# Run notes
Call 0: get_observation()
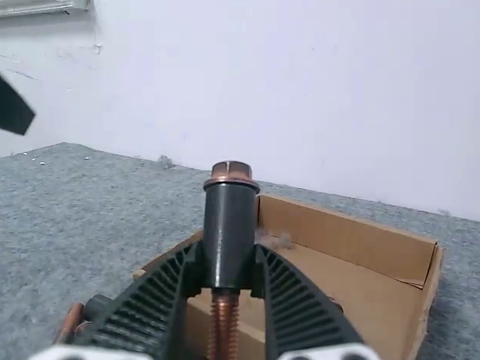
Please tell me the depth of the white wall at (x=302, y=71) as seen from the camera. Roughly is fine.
0.45 metres
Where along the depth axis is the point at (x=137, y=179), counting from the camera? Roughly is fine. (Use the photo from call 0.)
0.53 metres
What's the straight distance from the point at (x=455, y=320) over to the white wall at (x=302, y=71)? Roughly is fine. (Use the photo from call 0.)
0.33 metres
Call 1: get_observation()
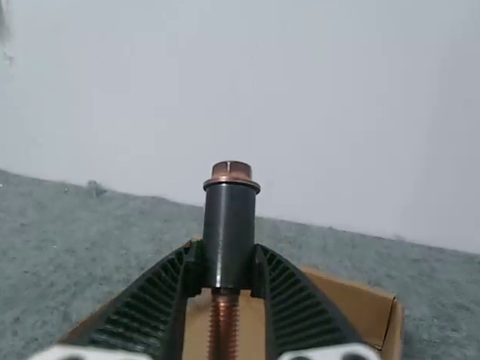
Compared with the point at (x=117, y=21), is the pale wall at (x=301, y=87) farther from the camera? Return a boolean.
false
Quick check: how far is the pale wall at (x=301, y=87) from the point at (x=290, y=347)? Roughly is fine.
0.34 metres
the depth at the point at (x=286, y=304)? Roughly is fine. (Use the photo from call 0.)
0.09 metres
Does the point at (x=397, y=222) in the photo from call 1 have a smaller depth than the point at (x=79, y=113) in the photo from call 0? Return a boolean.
true
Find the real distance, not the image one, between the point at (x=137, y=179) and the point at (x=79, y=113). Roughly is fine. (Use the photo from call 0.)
0.25 metres
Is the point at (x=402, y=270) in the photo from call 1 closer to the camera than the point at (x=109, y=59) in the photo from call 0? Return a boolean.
true
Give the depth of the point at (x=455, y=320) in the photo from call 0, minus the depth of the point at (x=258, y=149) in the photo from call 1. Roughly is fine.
-0.18 metres
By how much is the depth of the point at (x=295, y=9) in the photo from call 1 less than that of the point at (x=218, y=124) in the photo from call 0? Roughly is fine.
0.18 metres
